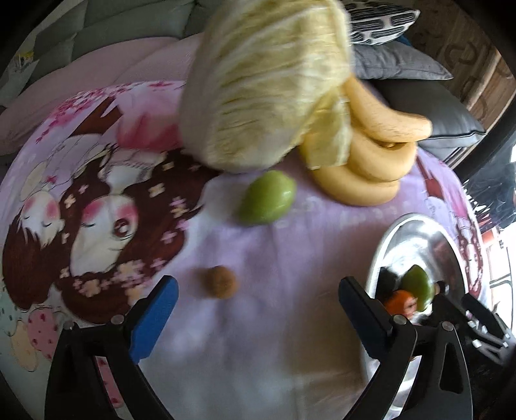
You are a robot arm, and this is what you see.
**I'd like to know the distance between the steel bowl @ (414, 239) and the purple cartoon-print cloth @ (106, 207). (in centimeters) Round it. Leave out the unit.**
35

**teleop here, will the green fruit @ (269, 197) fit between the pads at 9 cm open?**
Yep.

